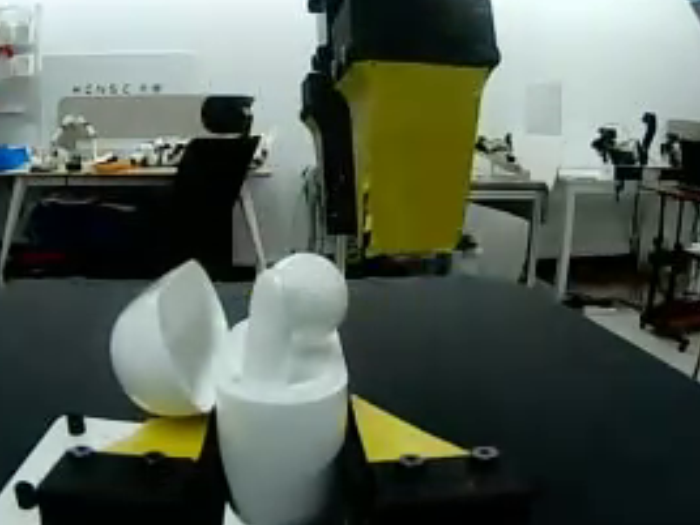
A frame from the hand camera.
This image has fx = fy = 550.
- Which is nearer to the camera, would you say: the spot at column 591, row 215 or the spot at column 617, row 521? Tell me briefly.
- Looks like the spot at column 617, row 521.
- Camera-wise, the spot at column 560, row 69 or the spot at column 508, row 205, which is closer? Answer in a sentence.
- The spot at column 508, row 205 sits closer.
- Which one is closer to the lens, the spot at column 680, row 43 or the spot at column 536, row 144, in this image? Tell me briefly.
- Going with the spot at column 536, row 144.
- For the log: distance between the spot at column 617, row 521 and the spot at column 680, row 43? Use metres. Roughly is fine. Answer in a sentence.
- That's roughly 4.2 m.
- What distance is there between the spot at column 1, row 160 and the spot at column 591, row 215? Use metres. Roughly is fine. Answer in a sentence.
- They're about 3.6 m apart.
